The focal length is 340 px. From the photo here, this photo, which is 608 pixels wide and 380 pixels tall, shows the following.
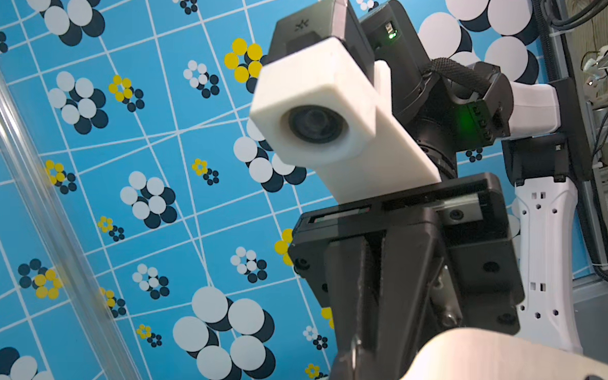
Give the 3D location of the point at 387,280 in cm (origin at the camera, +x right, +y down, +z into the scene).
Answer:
(3.1, 3.0, 12.2)

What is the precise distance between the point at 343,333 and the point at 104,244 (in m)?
0.774

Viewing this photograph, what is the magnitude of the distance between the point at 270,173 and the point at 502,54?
1.560 feet

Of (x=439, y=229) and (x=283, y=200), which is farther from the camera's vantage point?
(x=283, y=200)

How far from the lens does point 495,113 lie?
222 mm

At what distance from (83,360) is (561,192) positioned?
881 millimetres

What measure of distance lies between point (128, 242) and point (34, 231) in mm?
159

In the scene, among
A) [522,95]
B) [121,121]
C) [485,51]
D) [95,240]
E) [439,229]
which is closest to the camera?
[439,229]

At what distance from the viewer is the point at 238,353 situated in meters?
0.784

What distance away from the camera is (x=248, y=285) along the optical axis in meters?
0.744

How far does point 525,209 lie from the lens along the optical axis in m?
0.390

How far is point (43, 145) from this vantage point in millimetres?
741

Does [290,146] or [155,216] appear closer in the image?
[290,146]

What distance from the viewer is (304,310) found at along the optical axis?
29.04 inches

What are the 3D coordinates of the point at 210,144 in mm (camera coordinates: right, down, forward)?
(-173, -84, 688)

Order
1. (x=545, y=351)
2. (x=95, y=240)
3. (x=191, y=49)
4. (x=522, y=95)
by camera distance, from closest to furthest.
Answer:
(x=545, y=351), (x=522, y=95), (x=191, y=49), (x=95, y=240)

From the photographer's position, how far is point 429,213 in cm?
13.5

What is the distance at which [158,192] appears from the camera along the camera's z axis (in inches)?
28.64

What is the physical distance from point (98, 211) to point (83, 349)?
25.6cm

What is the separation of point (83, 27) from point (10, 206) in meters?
0.332

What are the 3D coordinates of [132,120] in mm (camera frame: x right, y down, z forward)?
(-319, -127, 701)

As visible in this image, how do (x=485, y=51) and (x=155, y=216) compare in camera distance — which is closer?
(x=485, y=51)

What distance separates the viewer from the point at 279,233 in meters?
0.708
